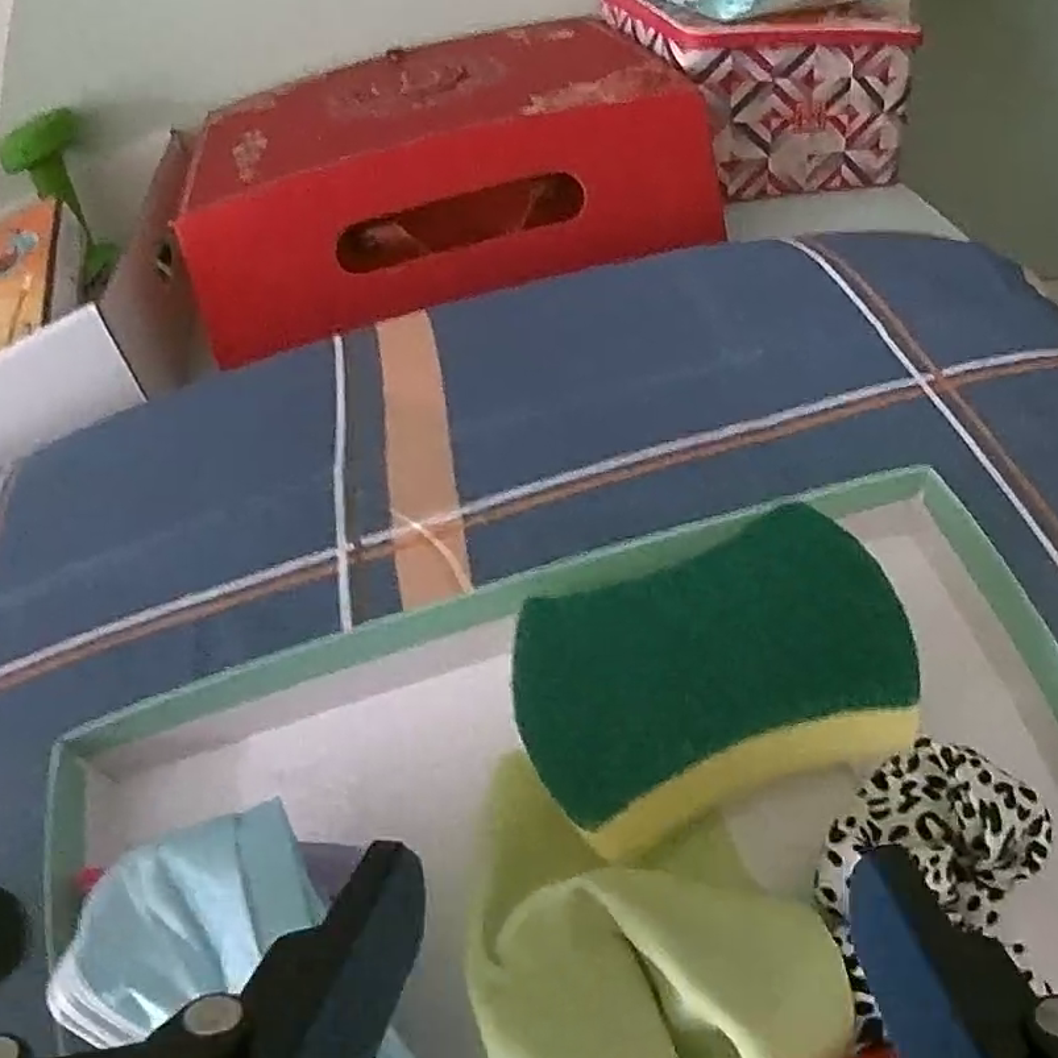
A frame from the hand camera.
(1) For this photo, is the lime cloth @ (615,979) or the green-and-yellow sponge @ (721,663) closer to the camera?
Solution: The lime cloth
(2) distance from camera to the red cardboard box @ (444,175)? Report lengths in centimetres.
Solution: ~40.4 cm
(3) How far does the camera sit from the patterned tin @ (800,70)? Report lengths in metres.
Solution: ~0.459 m
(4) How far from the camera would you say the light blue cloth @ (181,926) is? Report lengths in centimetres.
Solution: ~15.3 cm
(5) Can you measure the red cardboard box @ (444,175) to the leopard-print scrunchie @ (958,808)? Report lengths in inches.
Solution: ~16.7 in
